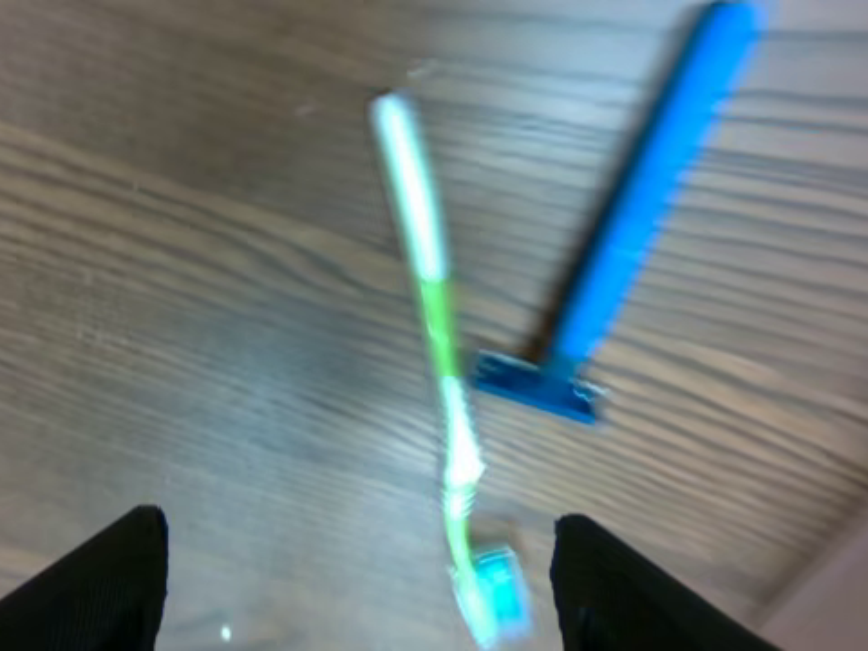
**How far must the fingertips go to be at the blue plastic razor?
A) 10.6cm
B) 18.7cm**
A

